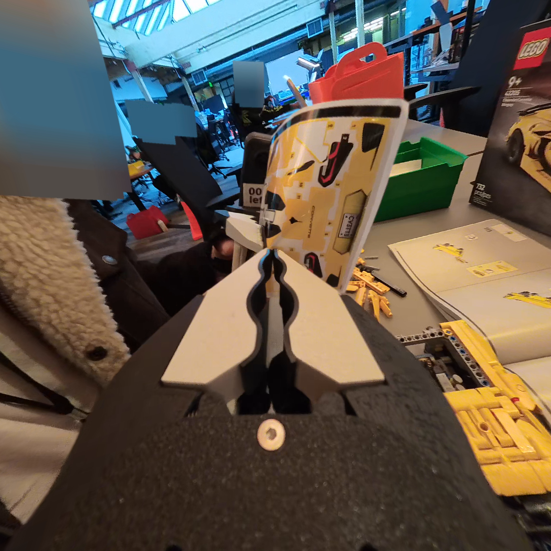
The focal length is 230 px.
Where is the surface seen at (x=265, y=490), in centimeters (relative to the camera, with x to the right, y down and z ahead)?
(-0.2, 3.9, 4.2)

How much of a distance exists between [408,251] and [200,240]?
7.969 ft

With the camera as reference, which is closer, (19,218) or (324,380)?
(324,380)

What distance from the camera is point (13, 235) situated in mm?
142

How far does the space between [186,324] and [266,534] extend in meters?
0.059

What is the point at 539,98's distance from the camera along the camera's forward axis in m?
0.327

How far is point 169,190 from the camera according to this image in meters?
3.512

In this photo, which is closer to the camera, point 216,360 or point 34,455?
point 216,360

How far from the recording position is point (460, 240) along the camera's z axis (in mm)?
408

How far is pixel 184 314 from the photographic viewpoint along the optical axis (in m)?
0.086

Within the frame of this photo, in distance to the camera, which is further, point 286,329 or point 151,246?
point 151,246

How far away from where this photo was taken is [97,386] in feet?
0.668

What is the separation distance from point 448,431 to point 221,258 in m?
0.265

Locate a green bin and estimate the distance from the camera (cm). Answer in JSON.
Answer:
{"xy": [423, 176], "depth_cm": 45.1}

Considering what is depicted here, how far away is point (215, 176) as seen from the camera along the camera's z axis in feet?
15.400

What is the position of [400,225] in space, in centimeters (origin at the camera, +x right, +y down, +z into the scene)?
(26.9, -10.8, 49.9)

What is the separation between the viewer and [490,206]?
44.0cm

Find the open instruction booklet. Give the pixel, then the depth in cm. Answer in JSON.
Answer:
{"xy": [477, 268], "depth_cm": 35.4}

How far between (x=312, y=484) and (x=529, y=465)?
0.206 metres
